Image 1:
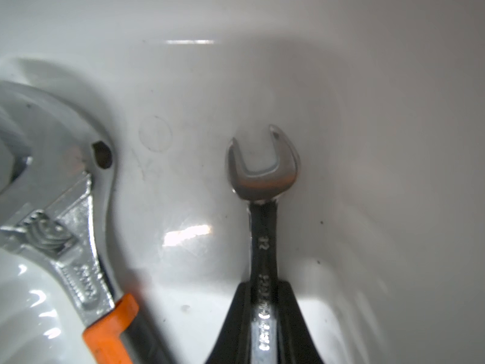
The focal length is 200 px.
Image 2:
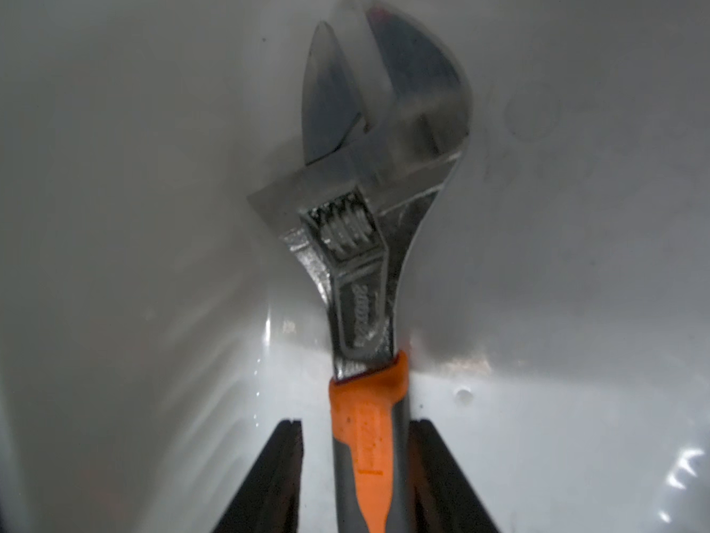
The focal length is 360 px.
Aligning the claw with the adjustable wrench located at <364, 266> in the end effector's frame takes 0.3 inches to the right and 1.6 inches up.
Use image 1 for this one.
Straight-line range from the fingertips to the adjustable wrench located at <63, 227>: 3.1 inches.
